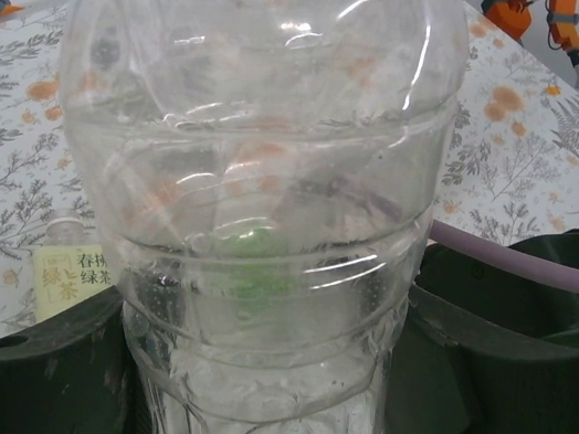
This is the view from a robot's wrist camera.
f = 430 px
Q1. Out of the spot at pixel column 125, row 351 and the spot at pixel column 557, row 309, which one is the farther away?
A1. The spot at pixel column 557, row 309.

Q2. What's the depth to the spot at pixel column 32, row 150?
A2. 0.449 m.

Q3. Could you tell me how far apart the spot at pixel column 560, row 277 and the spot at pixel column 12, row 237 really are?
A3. 0.440 m.

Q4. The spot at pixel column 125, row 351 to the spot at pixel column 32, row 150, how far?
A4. 0.440 m.

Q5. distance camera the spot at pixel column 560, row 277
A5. 0.157 m.

